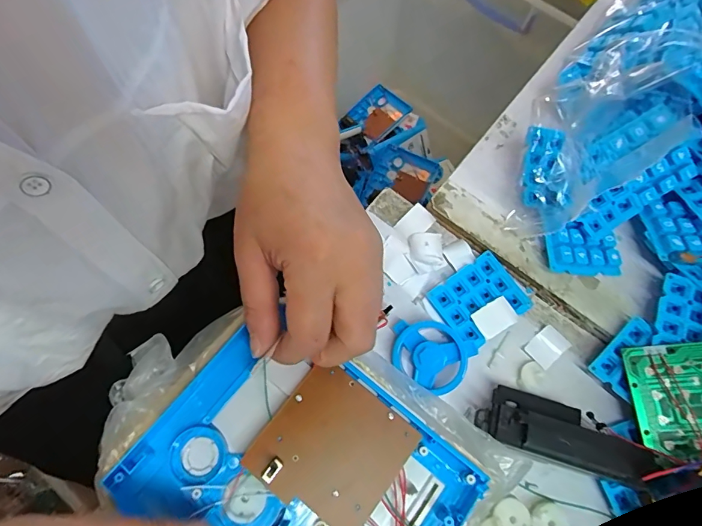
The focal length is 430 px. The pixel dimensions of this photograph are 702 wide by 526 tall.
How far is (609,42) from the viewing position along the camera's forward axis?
337 millimetres

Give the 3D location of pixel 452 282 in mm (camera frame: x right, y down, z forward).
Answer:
(73, 14, 314)

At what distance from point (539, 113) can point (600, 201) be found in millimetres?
83

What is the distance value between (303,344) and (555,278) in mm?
200

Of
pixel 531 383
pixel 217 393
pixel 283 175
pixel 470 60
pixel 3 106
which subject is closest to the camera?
pixel 3 106

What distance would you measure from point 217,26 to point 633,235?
1.064 feet

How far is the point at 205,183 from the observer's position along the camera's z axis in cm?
28.1

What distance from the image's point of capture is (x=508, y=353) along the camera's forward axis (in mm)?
307

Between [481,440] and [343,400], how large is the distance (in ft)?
0.276

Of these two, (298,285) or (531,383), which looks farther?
(531,383)

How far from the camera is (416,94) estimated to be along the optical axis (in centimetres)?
120.6

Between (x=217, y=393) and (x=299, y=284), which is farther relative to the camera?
(x=217, y=393)

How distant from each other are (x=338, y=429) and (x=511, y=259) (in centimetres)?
17.2

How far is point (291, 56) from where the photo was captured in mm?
267

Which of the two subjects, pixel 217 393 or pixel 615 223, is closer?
pixel 217 393

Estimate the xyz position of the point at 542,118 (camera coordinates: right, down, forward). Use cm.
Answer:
(14.8, -11.2, 33.9)

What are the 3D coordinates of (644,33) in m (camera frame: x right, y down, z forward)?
(0.209, -0.163, 0.313)

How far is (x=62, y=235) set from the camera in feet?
0.662

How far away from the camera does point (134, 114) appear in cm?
20.0

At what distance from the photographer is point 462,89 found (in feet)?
3.869

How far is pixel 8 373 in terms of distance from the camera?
0.764ft

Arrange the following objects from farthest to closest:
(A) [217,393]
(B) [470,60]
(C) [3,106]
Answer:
(B) [470,60], (A) [217,393], (C) [3,106]

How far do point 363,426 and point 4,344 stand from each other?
19.3cm
